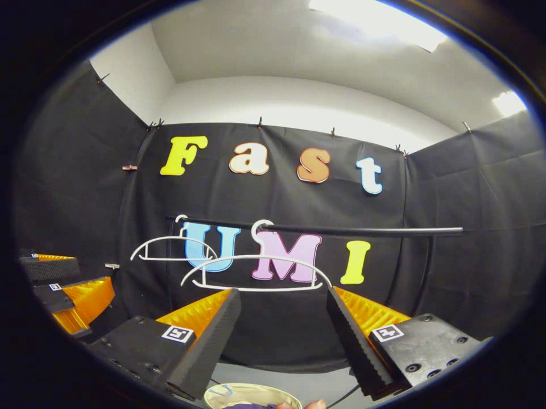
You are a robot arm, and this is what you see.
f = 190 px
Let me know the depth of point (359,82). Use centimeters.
I'd estimate 153.2 centimeters.
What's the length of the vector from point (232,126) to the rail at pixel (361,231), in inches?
Around 43.3 inches.
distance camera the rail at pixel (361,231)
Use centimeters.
It's roughly 29.6 centimeters from the lens.
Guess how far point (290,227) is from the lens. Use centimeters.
38.1 centimeters from the camera.
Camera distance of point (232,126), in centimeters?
The depth is 108.2 centimeters.
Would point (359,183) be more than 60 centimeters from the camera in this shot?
yep
